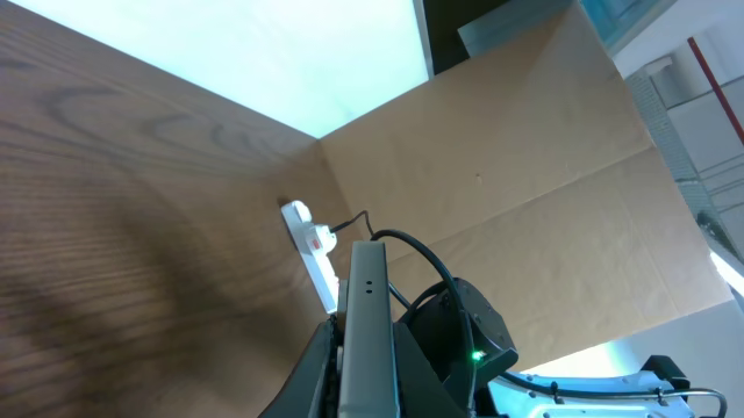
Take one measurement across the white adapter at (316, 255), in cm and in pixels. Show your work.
True size ≈ 5.8 cm
Endpoints: (304, 261), (334, 247)
Size in pixels = √((334 - 304)² + (261 - 247)²) = 33 px
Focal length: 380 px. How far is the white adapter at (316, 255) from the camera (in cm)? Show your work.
Distance from the camera = focal length · true size / size in pixels = 380 · 5.8 / 33 = 66.8 cm
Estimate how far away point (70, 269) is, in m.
0.277
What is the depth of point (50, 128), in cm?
31.2
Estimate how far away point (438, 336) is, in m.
0.244
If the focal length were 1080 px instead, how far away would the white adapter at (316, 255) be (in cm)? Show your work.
Distance from the camera = focal length · true size / size in pixels = 1080 · 5.8 / 33 = 189.8 cm
